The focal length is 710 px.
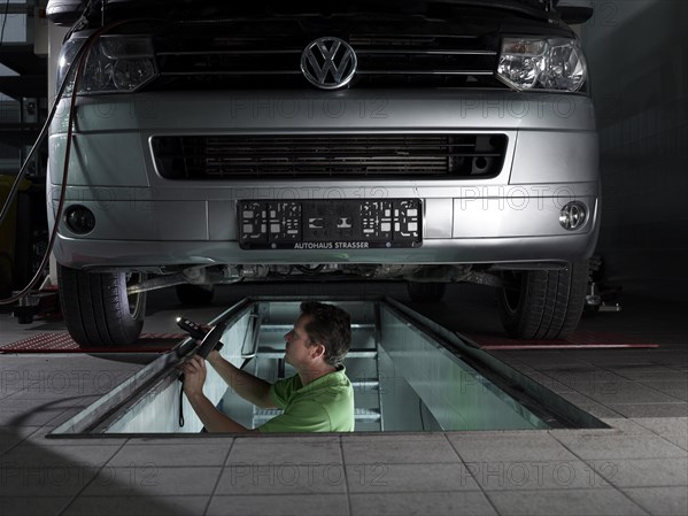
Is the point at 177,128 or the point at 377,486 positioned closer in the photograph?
the point at 377,486

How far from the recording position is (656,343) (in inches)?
145

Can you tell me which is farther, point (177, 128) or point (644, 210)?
point (644, 210)

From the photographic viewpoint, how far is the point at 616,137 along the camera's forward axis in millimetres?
7831

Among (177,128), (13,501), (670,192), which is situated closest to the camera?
(13,501)

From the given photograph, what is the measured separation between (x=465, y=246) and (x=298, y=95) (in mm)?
712

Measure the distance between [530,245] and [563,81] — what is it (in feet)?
1.88

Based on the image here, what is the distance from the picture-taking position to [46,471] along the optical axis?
1682 millimetres

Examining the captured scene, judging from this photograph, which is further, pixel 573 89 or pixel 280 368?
pixel 280 368

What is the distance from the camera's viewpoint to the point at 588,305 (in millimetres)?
5021

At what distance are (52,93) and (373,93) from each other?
5.11 meters

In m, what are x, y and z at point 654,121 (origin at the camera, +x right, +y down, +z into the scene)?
(2.99, -1.32, 6.89)

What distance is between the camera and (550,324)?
3.39m

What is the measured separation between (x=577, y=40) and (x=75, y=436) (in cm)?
200

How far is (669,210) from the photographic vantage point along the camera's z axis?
259 inches

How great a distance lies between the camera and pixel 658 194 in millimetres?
6780

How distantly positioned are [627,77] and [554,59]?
568 cm

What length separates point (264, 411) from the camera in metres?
5.83

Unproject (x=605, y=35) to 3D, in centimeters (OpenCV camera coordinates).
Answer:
(296, -252, 807)

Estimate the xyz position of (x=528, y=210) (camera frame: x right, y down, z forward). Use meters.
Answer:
(0.60, -0.15, 2.31)

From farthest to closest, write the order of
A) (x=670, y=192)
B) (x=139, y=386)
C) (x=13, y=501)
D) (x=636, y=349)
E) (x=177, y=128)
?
(x=670, y=192), (x=636, y=349), (x=139, y=386), (x=177, y=128), (x=13, y=501)

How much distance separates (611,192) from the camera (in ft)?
26.1

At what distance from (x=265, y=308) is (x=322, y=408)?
4067 mm
